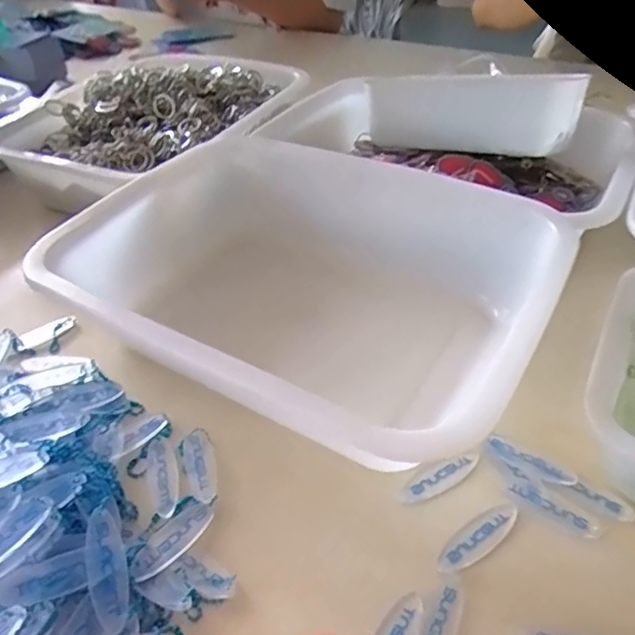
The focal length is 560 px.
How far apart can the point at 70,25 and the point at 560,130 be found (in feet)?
3.85

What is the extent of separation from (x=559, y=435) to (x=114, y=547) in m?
0.28

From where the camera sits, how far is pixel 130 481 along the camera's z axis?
0.34 metres

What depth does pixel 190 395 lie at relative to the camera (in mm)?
379

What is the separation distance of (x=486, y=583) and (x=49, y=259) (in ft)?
1.15

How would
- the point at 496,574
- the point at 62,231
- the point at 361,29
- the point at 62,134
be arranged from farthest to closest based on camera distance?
the point at 361,29 → the point at 62,134 → the point at 62,231 → the point at 496,574

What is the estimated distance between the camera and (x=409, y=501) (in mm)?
321

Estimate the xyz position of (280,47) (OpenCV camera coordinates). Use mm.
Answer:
(-88, -644, 1329)

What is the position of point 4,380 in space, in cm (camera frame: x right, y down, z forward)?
(-22.1, 4.4, 39.3)

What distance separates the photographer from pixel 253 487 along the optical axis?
1.097 ft

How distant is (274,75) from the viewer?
72.0 centimetres

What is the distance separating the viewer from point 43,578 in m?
0.27

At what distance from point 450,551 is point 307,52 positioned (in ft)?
4.35

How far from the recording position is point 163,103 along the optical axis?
635mm

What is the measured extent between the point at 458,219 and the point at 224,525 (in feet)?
0.96

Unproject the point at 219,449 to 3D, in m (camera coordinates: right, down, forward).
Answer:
(-0.061, 0.083, 0.349)

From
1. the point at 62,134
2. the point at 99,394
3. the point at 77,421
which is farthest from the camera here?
the point at 62,134

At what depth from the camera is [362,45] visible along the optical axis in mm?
1408

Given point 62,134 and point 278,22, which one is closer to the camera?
point 62,134

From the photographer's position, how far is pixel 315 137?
638 millimetres

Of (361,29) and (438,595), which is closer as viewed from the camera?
(438,595)

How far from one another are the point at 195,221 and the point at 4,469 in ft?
0.86

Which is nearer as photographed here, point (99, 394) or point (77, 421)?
point (77, 421)
